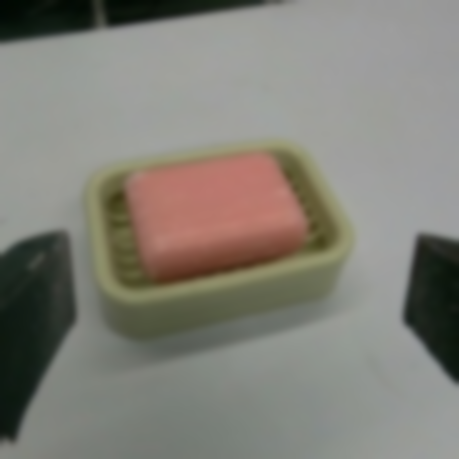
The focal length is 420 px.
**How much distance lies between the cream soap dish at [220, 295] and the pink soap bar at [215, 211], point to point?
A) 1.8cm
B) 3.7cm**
B) 3.7cm

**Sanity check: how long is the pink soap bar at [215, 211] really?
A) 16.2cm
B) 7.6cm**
B) 7.6cm

